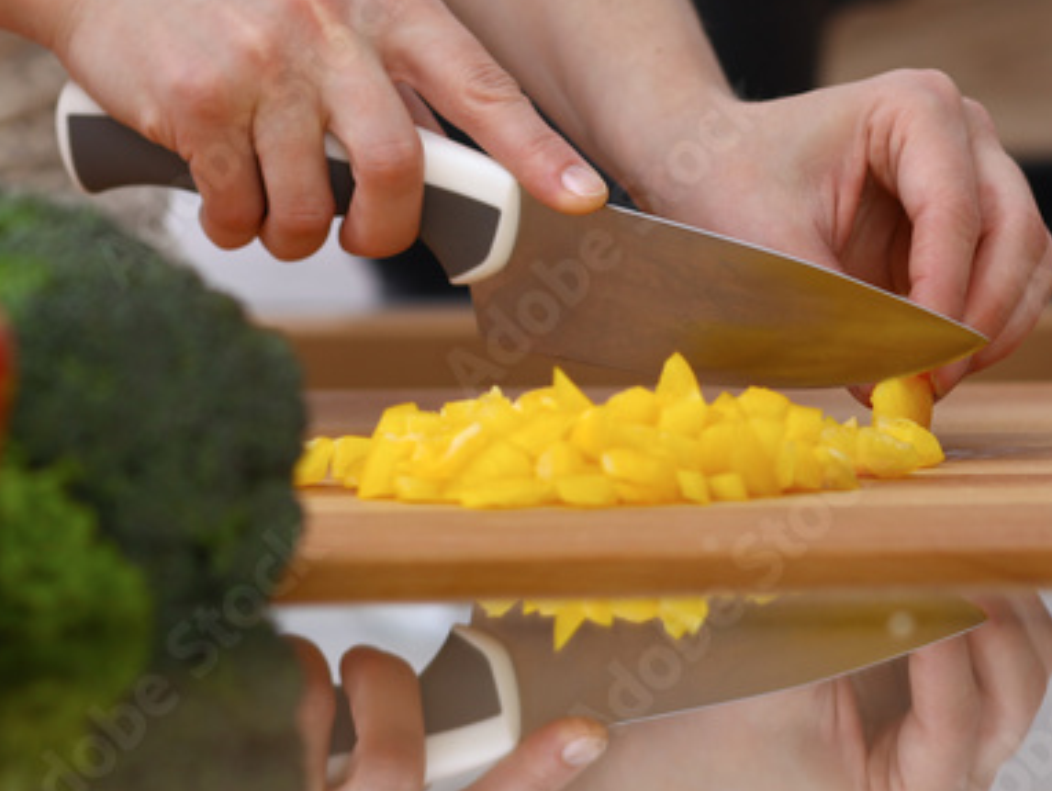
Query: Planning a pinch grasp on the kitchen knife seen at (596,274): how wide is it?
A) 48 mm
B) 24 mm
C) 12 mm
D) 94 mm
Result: A)
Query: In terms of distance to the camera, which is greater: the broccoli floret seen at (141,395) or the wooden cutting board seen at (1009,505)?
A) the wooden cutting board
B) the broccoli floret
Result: A)
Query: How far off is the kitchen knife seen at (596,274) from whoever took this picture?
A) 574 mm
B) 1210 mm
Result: B)
